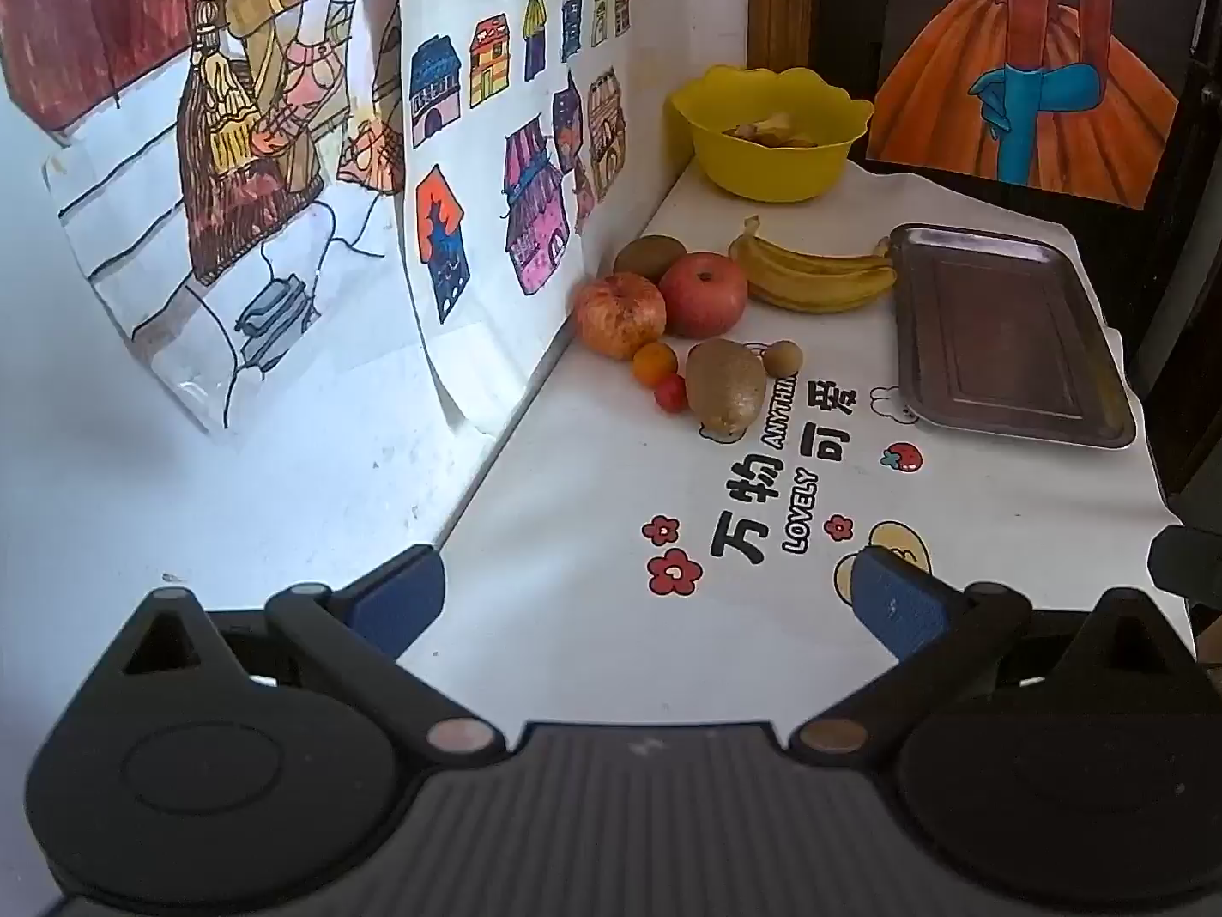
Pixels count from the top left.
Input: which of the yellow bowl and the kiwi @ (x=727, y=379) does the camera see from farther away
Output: the yellow bowl
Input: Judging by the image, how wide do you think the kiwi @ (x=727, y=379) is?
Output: about 5.3 centimetres
